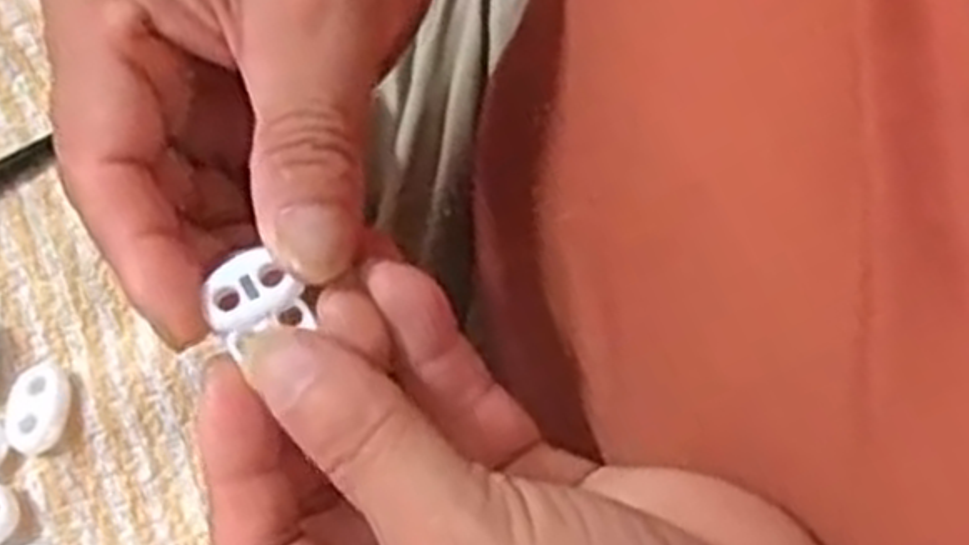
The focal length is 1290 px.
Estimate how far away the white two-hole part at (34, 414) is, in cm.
31.1
